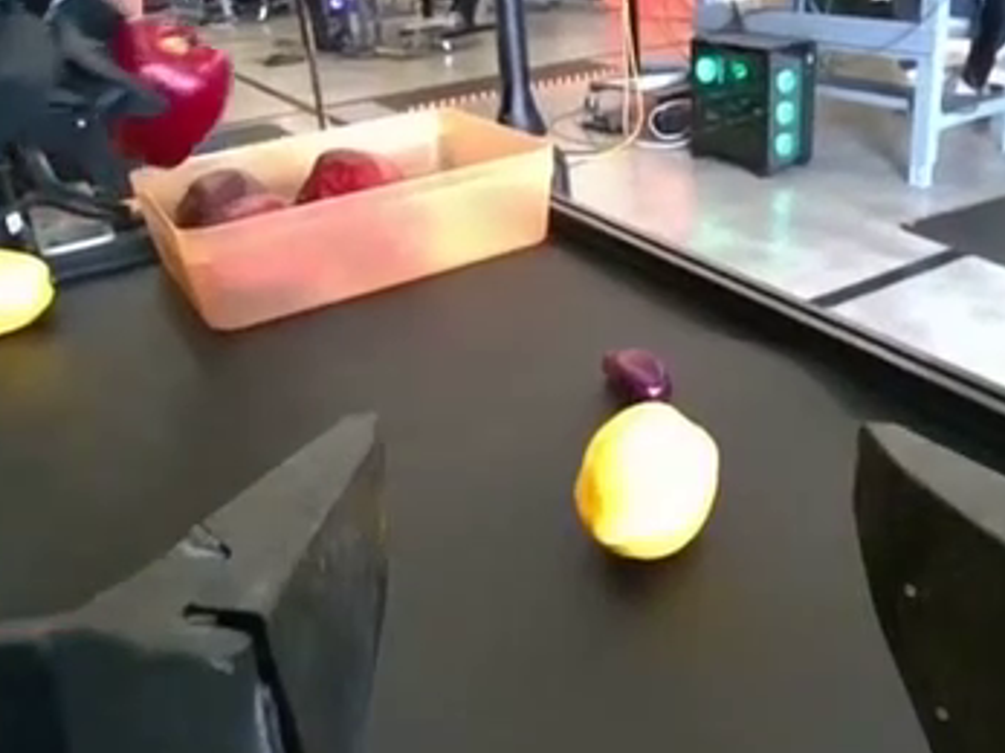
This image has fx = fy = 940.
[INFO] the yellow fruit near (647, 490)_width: 57 millimetres
